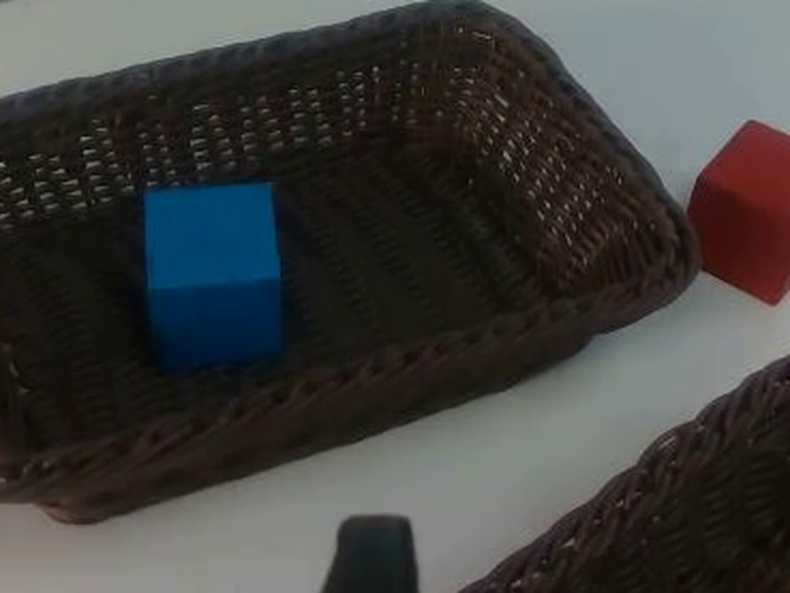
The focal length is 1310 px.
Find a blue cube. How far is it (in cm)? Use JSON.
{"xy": [208, 236], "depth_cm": 49.2}
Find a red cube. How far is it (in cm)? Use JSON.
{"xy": [769, 198], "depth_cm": 54.2}
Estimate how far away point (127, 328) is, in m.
0.530
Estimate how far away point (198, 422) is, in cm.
43.3
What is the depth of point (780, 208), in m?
0.538
